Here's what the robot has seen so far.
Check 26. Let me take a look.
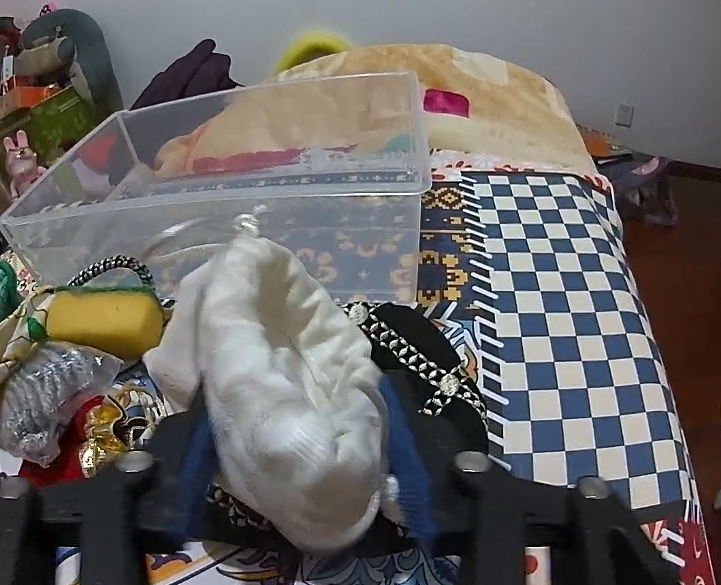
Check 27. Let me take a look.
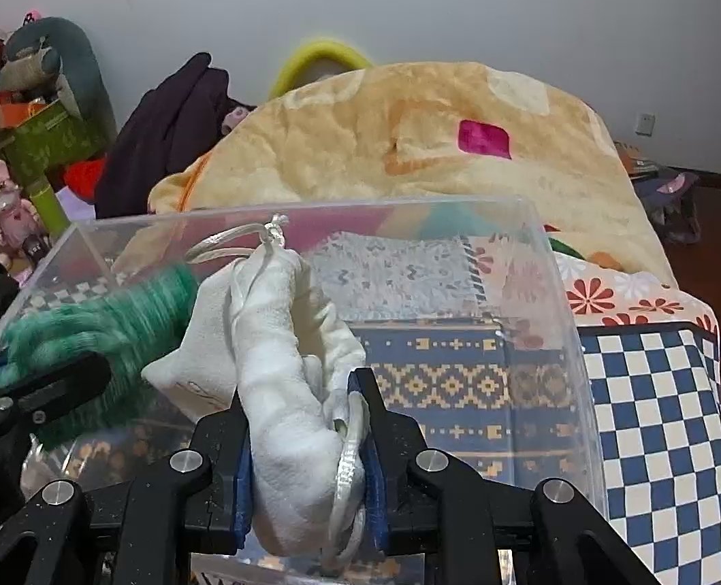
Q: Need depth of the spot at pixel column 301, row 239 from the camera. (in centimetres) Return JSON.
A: {"result_cm": 20.6}
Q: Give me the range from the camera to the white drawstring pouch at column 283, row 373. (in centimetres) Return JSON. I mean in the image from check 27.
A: {"result_cm": 10.0}
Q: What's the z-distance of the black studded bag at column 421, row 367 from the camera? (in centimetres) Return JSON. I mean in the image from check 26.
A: {"result_cm": 16.2}
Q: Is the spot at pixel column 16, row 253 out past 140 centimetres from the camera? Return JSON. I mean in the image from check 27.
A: {"result": false}
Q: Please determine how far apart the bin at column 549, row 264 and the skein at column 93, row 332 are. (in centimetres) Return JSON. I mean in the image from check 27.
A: {"result_cm": 17.6}
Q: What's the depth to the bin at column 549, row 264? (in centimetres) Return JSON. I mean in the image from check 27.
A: {"result_cm": 14.9}
